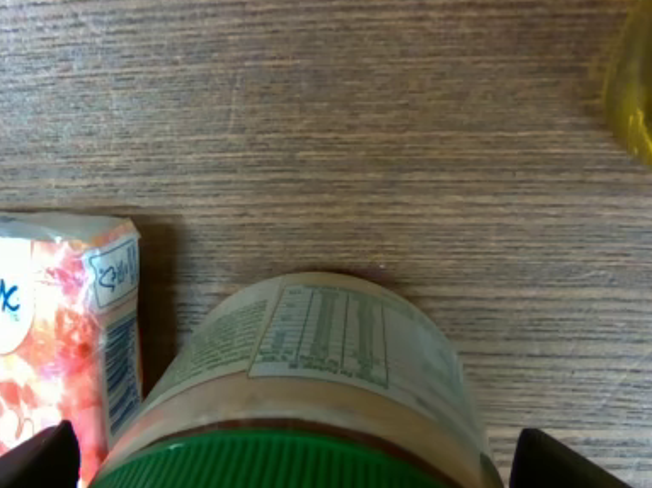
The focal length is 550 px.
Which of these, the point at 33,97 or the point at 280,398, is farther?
the point at 33,97

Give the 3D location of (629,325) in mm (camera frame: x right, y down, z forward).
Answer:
(66, 18, 124)

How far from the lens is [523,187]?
4.62 inches

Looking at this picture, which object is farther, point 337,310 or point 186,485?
point 337,310

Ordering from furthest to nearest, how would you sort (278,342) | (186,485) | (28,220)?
1. (28,220)
2. (278,342)
3. (186,485)

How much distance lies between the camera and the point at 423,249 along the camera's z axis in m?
0.122

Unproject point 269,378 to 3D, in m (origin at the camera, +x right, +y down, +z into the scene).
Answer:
(-0.008, 0.019, 0.076)

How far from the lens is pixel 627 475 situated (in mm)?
135

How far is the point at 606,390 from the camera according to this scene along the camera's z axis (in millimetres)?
129

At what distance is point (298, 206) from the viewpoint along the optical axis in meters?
0.122

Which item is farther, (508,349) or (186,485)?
(508,349)

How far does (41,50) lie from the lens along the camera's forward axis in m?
0.116

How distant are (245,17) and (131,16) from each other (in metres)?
0.024

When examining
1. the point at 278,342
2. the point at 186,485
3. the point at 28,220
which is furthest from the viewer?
the point at 28,220

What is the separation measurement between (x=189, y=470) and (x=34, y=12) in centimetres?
10.3

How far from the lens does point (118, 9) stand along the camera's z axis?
11.3cm

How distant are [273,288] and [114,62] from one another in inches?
2.32

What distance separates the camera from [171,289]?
0.129m

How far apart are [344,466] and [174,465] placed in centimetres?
2.0

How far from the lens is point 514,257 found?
4.79 inches

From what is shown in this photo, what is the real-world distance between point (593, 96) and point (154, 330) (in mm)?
109

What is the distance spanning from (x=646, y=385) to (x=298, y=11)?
11.2cm

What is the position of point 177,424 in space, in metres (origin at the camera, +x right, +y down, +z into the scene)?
(-0.019, 0.023, 0.070)
